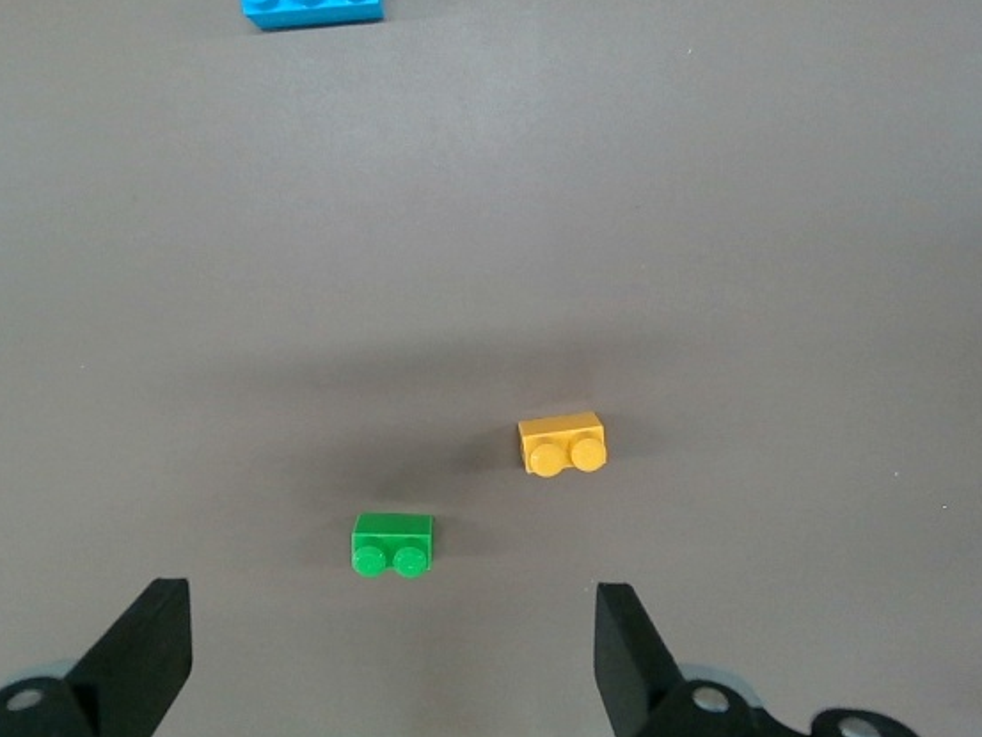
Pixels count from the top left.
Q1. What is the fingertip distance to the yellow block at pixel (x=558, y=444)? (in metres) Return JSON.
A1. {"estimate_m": 0.373}

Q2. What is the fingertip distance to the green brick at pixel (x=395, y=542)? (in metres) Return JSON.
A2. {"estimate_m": 0.394}

